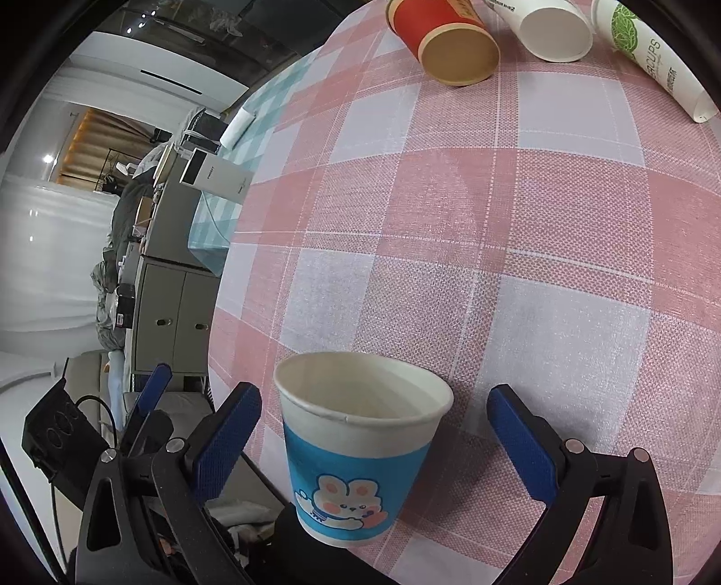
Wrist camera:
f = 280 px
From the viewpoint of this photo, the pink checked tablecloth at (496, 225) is 124 mm away.
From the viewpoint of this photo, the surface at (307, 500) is 96 mm away.
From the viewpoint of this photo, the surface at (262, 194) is 268 mm away.
